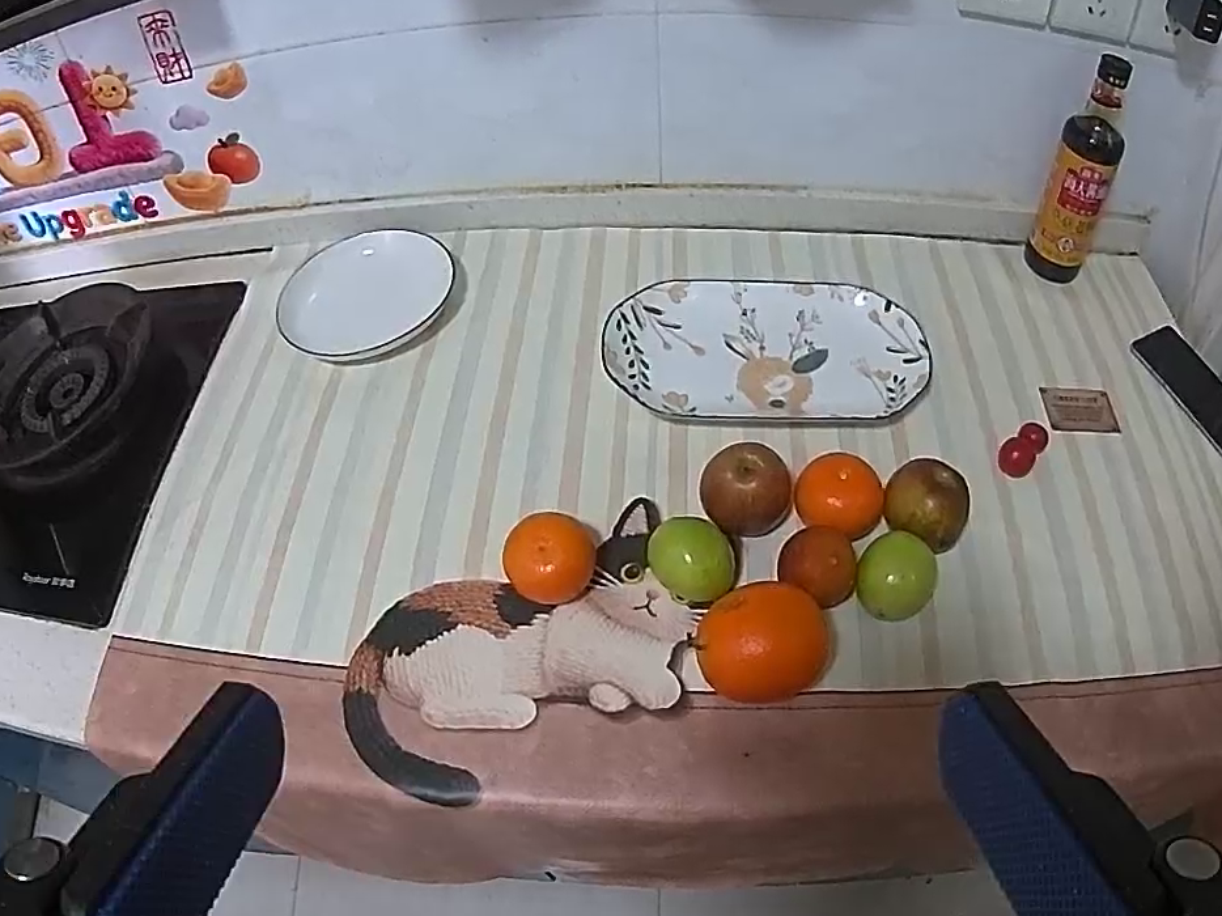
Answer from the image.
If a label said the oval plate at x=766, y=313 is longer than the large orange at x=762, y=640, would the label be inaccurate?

No

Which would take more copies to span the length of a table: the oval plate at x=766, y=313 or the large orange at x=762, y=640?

The large orange

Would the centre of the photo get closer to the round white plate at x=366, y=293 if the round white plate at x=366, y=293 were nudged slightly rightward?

Yes

